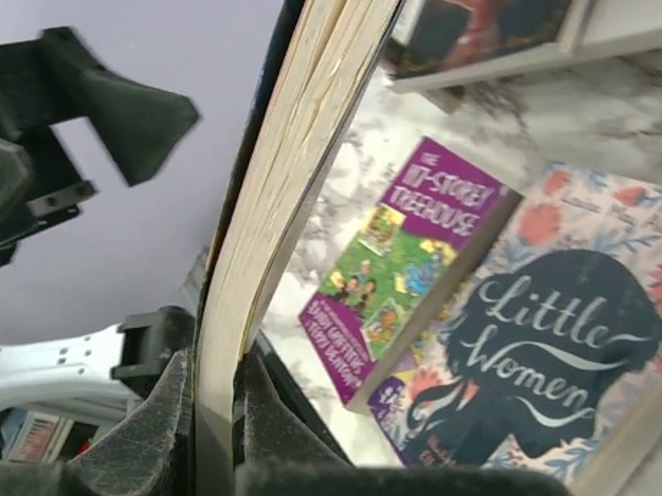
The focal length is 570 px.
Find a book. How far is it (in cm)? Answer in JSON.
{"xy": [433, 223], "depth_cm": 42.2}
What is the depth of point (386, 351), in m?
0.412
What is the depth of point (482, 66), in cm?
36.1
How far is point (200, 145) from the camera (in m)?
0.766
